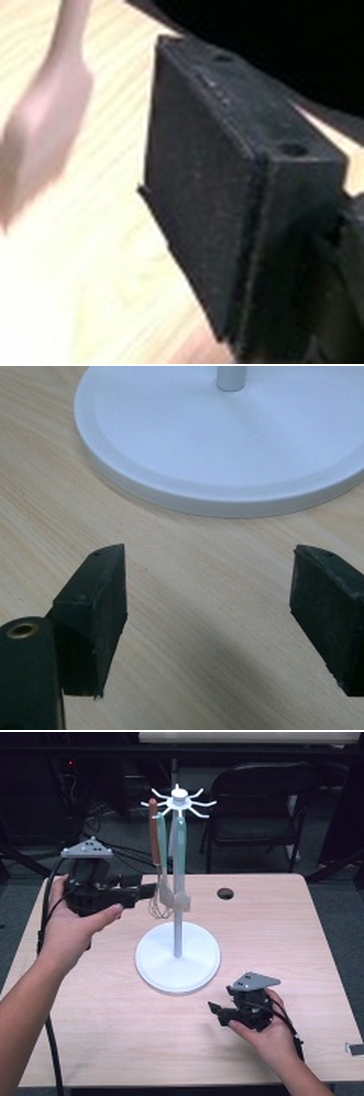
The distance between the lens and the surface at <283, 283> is 9.2 centimeters.
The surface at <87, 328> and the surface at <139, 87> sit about 21.2 centimeters from each other.
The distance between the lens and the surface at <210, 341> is 46.3 centimeters.
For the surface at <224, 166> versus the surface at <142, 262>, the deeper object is the surface at <142, 262>.
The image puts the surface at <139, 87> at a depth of 58.1 centimeters.
